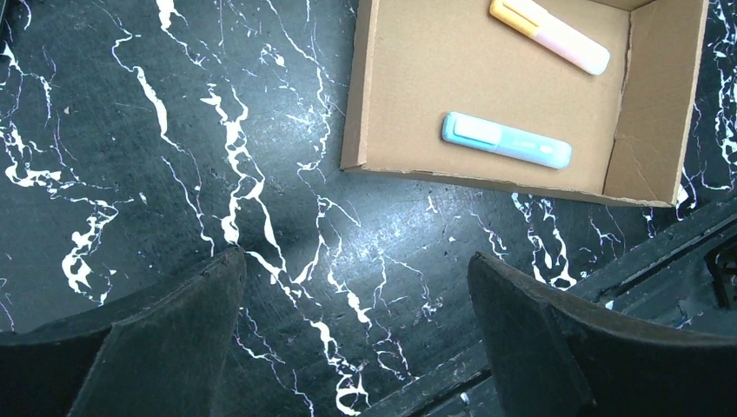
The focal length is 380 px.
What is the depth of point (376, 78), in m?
0.29
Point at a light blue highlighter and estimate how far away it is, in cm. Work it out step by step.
Location: (472, 132)
Opposite edges: (503, 154), (510, 127)
Span in the image = sqrt((510 - 503)**2 + (154 - 127)**2) = 28 px
Actual span ~ 2.3 cm
Depth = focal length * actual span / span in the image = 380 * 2.3 / 28 = 31.2 cm
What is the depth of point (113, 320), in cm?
7.8
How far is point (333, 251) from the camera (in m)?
0.30
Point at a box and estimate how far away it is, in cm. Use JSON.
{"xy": [443, 61], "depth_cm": 30.6}
